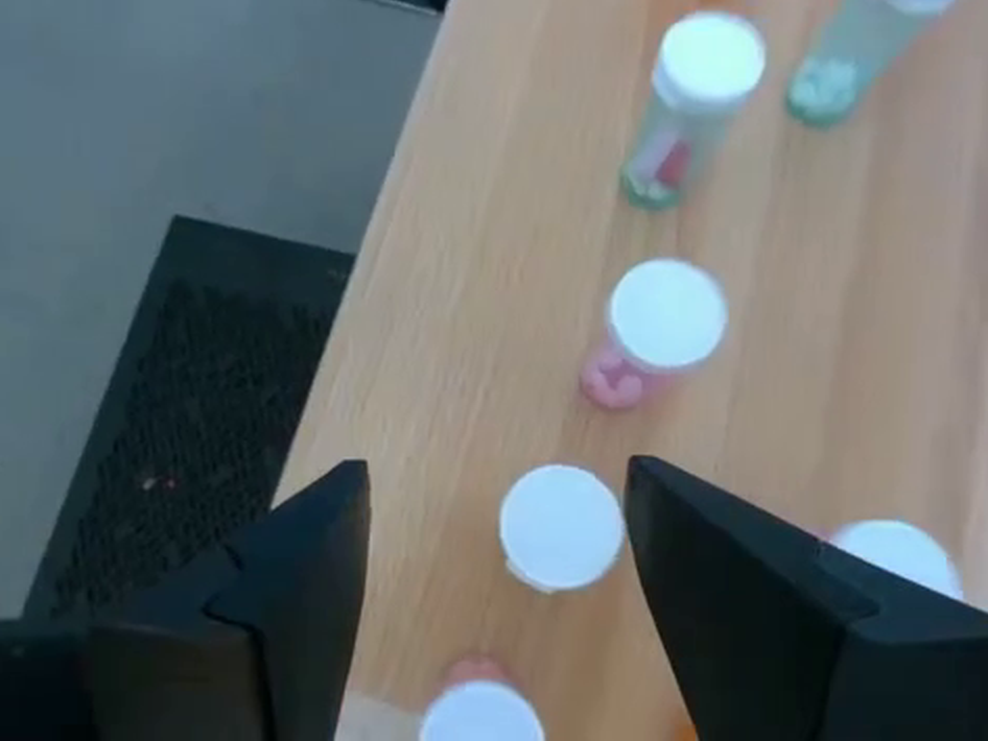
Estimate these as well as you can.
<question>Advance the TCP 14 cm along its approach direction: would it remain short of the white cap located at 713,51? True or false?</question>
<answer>false</answer>
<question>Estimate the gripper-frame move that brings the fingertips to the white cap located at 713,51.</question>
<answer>right: 6.1 cm, up: 7.4 cm, forward: 9.4 cm</answer>
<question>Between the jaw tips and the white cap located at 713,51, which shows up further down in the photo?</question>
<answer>the jaw tips</answer>
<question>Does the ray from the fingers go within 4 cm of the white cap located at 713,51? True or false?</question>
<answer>false</answer>
